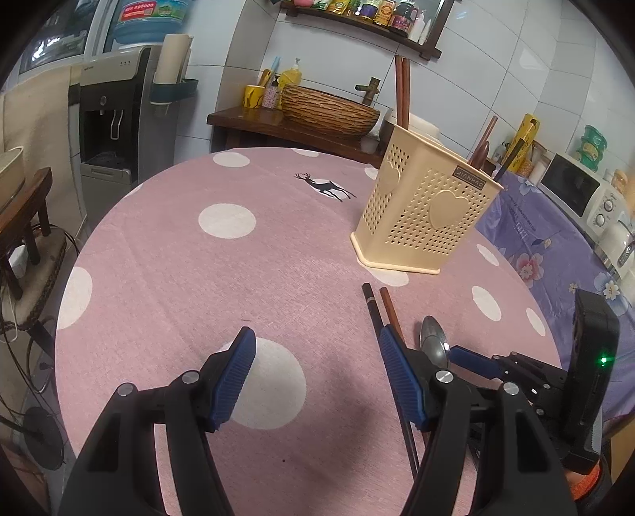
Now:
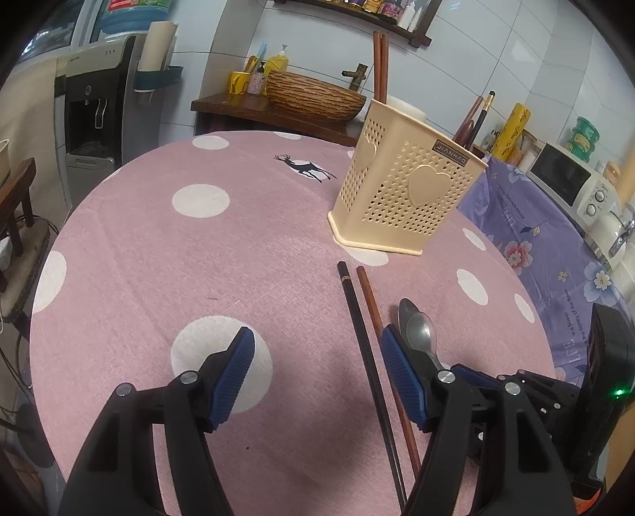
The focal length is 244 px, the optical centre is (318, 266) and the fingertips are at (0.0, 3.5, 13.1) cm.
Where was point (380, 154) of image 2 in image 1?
[403, 180]
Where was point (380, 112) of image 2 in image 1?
[404, 138]
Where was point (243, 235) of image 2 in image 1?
[270, 256]
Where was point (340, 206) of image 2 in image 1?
[363, 228]
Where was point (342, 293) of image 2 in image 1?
[368, 313]
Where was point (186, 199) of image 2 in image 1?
[212, 219]
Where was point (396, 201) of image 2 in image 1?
[418, 224]
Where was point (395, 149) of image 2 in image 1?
[418, 176]
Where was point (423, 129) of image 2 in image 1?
[444, 157]
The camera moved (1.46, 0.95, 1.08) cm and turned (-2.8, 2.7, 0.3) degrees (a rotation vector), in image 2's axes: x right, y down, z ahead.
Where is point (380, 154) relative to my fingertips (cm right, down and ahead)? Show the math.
Same point in image 1: (403, 180)
Lens distortion: too large to triangulate
Estimated depth ≈ 19.8 cm
Right of the camera ≈ 5.6 cm
Down from the camera ≈ -10.1 cm
From the fingertips = (right, down, depth) - fingertips = (5.6, -10.1, 19.8) - (0.0, 3.5, 13.1) = (5.6, -13.6, 6.7) cm
If I closed now, would that point be between the fingertips? no
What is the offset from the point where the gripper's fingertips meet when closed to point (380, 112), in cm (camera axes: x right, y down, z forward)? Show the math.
Same point in image 1: (404, 138)
Lens distortion: too large to triangulate
Estimated depth ≈ 19.0 cm
Right of the camera ≈ 5.9 cm
Down from the camera ≈ -14.4 cm
From the fingertips = (right, down, depth) - fingertips = (5.9, -14.4, 19.0) - (0.0, 3.5, 13.1) = (5.9, -17.9, 5.9) cm
If I closed now, would that point be between the fingertips? no
